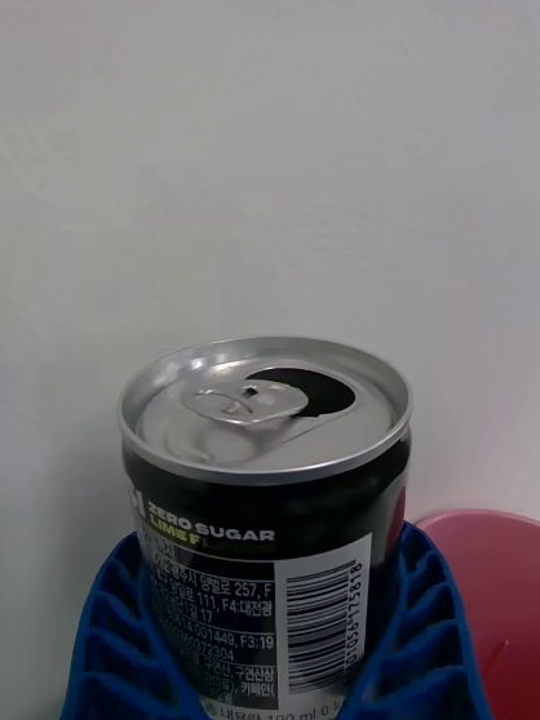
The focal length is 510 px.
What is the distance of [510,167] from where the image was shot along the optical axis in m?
0.219

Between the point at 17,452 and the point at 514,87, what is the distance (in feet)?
0.740

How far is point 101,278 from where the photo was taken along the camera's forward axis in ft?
0.478

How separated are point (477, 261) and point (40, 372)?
0.190 meters

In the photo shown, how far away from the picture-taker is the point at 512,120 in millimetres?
208

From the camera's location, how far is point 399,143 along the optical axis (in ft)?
0.592

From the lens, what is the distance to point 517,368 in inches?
11.79

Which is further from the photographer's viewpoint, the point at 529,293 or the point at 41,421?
the point at 529,293

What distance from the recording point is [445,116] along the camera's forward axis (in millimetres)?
187

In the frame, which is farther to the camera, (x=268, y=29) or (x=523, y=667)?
(x=523, y=667)

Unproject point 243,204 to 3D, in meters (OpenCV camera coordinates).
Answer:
(-0.008, -0.048, 0.158)

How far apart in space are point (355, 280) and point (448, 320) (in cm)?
7.0

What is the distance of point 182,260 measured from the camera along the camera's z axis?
0.508 ft

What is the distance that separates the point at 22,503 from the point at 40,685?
0.278ft

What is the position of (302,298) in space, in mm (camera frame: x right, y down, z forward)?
(12, -22, 184)

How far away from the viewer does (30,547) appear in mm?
162

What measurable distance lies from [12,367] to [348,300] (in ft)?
0.388

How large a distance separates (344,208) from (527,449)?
25.9 centimetres

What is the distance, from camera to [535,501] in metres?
0.388

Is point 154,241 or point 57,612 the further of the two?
point 57,612

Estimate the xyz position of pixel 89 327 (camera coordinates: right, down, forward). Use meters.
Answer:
(-0.052, -0.010, 0.148)

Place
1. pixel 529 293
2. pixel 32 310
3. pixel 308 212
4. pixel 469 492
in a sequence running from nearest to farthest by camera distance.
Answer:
pixel 32 310, pixel 308 212, pixel 529 293, pixel 469 492

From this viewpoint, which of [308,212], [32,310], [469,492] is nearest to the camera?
[32,310]
